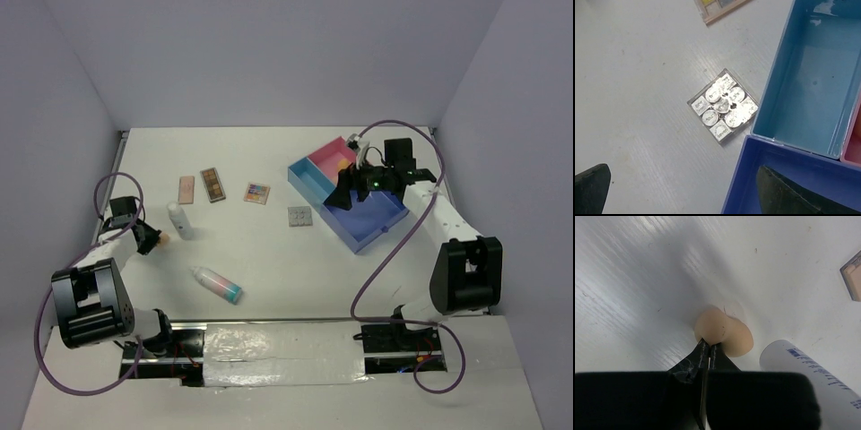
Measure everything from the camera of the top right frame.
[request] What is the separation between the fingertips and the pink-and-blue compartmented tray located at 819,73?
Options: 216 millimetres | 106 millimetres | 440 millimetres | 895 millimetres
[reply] 216 millimetres
